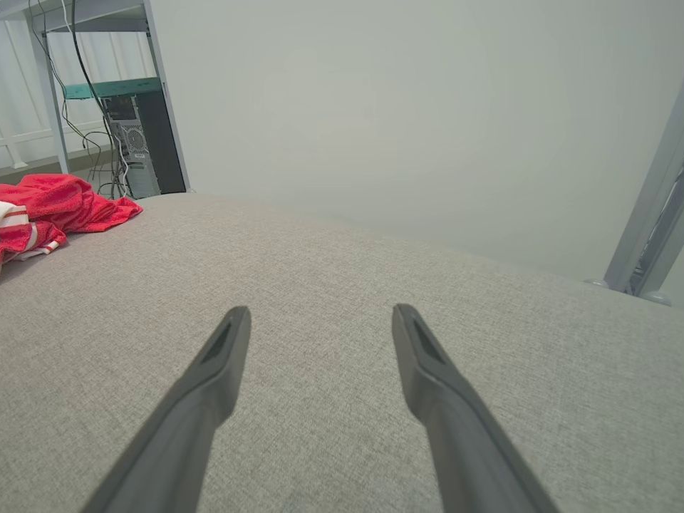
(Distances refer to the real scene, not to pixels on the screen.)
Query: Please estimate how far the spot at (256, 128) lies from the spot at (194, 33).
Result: 235 mm.
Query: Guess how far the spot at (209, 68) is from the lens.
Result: 768 mm.
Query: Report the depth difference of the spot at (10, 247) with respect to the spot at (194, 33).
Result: -460 mm.
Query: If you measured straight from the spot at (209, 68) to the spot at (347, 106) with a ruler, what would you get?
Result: 353 mm.
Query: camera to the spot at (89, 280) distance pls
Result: 281 mm.
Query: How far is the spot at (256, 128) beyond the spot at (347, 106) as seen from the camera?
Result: 129 mm.
